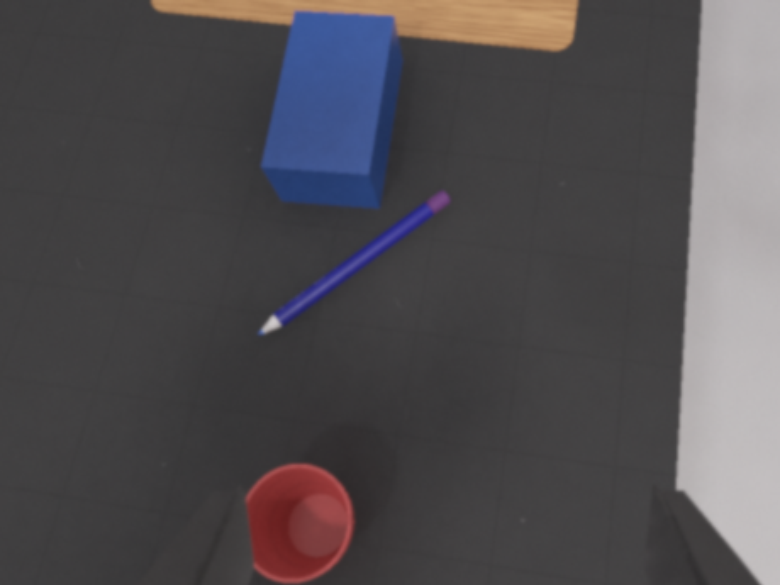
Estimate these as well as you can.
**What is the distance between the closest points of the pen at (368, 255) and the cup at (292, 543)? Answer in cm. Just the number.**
8

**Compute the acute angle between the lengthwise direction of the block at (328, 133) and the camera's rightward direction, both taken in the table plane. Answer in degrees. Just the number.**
82

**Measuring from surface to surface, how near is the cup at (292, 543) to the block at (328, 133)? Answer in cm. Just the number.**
15

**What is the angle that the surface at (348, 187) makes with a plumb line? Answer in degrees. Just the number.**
0

